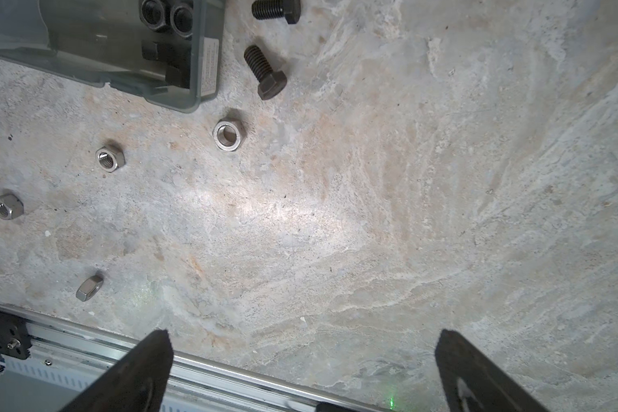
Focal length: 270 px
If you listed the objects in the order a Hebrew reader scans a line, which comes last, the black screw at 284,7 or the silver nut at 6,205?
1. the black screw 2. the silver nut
2. the silver nut

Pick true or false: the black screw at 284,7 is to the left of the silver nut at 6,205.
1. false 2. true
1. false

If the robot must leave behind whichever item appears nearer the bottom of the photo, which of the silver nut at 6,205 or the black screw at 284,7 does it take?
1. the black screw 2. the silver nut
1. the black screw

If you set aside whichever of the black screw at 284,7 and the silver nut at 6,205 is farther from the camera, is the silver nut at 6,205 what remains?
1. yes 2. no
2. no

